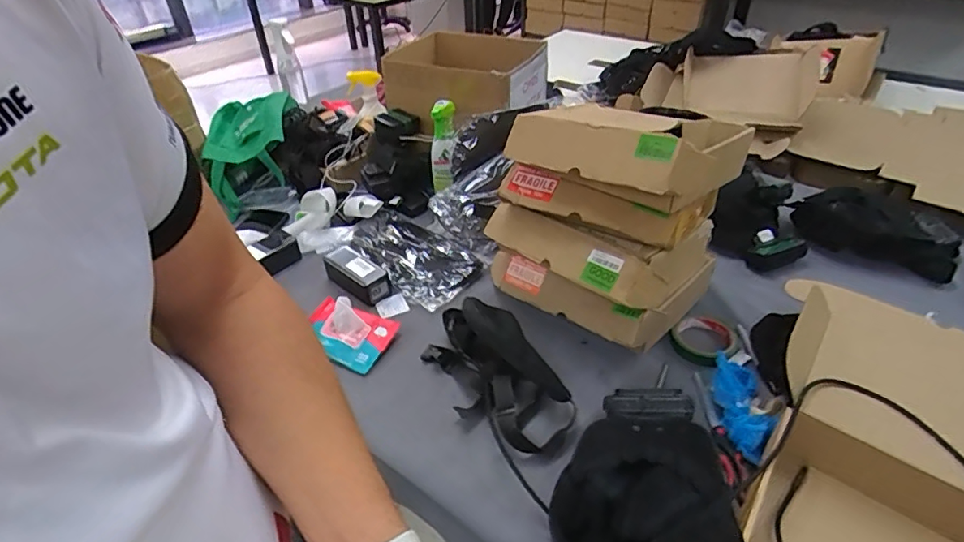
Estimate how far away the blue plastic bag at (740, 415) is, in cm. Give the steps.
Opposite edges: (715, 359), (764, 447)
Physical span ≈ 13.0 cm
Span in pixels = sqrt((764 - 715)^2 + (447 - 359)^2) = 101 px
Focal length ≈ 520 px
Distance from the camera = focal length * physical span / span in pixels = 520 * 13.0 / 101 = 66.9 cm
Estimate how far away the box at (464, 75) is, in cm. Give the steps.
Opposite edges: (385, 97), (548, 53)
Physical span ≈ 37.3 cm
Span in pixels = sqrt((548 - 385)^2 + (97 - 53)^2) = 169 px
Distance from the camera = focal length * physical span / span in pixels = 520 * 37.3 / 169 = 114.8 cm
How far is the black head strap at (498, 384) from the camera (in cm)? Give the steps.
Opposite edges: (445, 309), (550, 453)
Physical span ≈ 24.9 cm
Span in pixels = sqrt((550 - 445)^2 + (453 - 309)^2) = 178 px
Distance from the camera = focal length * physical span / span in pixels = 520 * 24.9 / 178 = 72.7 cm
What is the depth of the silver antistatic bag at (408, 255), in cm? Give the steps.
Opposite edges: (377, 215), (457, 295)
Physical span ≈ 21.2 cm
Span in pixels = sqrt((457 - 377)^2 + (295 - 215)^2) = 113 px
Distance from the camera = focal length * physical span / span in pixels = 520 * 21.2 / 113 = 97.6 cm
